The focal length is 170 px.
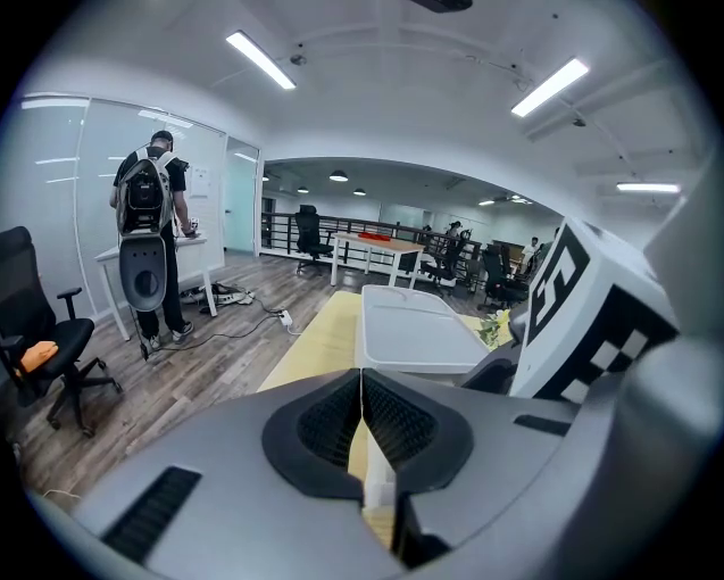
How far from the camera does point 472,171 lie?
2524 millimetres

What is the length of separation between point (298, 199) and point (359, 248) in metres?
2.610

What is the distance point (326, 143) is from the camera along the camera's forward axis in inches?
108.69

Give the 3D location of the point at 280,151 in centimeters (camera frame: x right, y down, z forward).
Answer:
(-178.1, -301.6, 291.1)

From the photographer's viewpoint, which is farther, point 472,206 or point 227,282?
point 472,206

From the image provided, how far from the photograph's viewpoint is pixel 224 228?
3.446m

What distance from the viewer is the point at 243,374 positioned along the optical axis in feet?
3.187

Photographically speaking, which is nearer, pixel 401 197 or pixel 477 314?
pixel 477 314

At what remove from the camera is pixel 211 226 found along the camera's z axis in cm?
234.0

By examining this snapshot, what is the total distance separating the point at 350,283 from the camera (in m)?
2.769

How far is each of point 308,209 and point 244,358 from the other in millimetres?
2760

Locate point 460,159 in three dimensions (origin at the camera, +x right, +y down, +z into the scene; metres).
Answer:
(1.865, -2.439, 2.493)

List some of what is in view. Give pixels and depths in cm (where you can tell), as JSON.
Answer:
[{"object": "marker cube", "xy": [594, 306]}, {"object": "yellow tabletop", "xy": [314, 349], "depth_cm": 33.1}, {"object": "white box", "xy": [413, 331]}]

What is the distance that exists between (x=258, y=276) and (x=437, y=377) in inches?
117.81

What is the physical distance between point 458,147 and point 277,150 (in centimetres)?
371.8

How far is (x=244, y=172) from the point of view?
9.506ft

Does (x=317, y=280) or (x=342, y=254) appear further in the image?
(x=342, y=254)

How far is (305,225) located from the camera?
9.467ft
